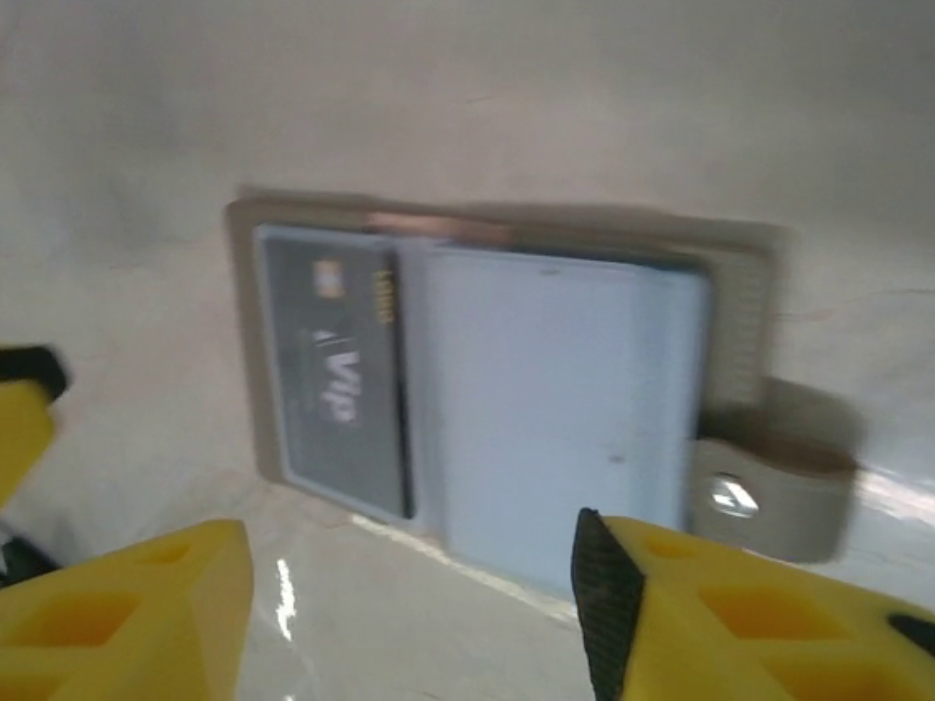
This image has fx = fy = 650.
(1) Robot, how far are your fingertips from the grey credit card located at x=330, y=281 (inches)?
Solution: 4.4 inches.
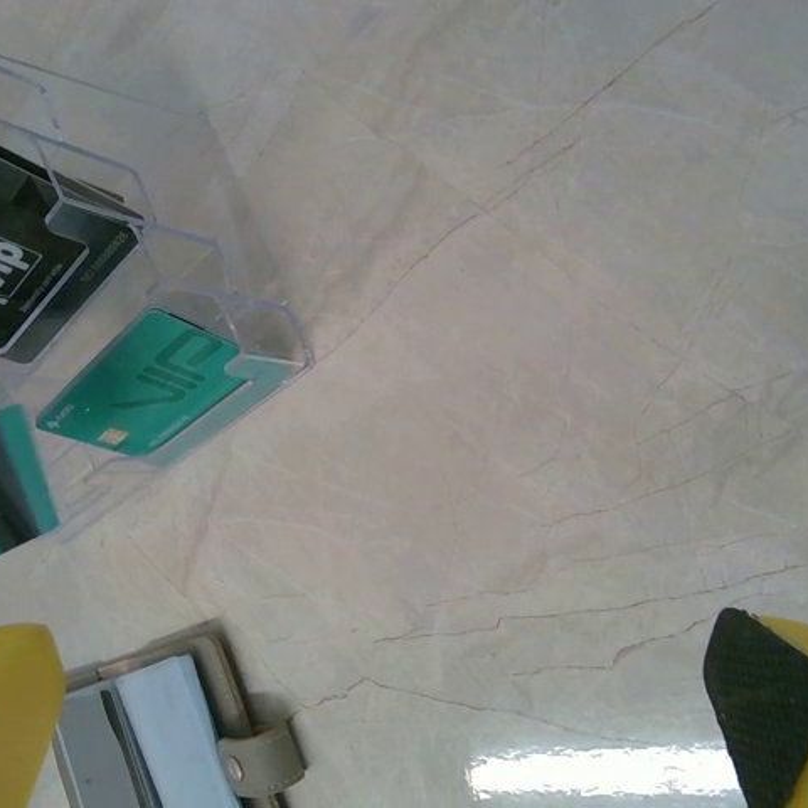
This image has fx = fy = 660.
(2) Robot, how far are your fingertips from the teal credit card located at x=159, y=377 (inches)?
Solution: 6.3 inches.
